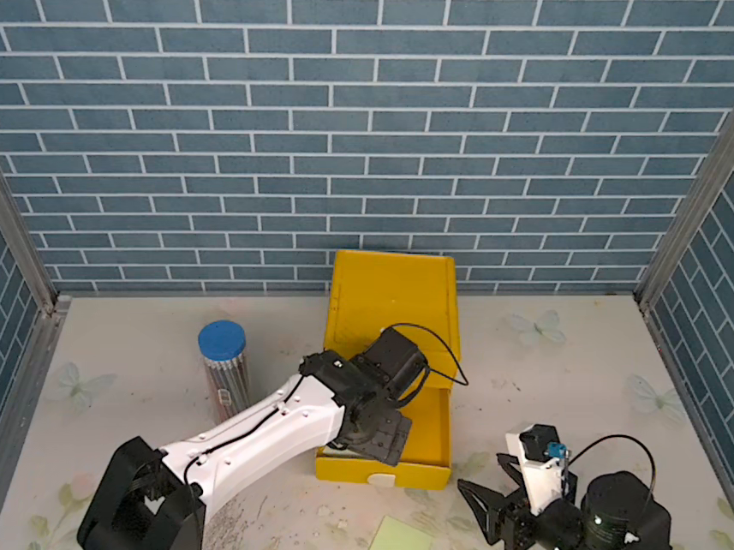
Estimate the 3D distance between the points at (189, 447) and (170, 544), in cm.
8.3
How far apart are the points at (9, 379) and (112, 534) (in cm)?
75.0
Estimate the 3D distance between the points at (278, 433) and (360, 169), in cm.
63.2
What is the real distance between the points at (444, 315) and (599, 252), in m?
0.473
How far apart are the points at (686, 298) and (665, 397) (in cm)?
20.2
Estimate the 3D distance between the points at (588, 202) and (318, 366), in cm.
72.0
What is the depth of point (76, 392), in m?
1.090
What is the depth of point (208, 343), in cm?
90.3
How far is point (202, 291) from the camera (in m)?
1.280
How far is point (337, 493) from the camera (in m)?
0.972
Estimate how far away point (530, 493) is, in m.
0.663
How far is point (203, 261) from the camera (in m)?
1.215
